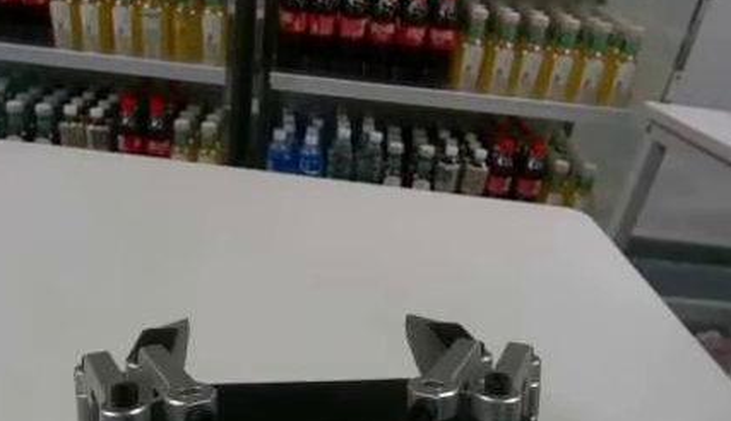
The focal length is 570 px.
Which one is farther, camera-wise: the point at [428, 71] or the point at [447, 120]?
the point at [447, 120]
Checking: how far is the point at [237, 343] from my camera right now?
roughly 0.38 meters
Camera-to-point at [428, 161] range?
roughly 1.48 meters
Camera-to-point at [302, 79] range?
roughly 1.36 meters
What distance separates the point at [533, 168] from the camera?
roughly 1.50 meters
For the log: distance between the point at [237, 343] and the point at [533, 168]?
roughly 1.25 meters
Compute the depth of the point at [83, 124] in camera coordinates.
roughly 1.39 meters
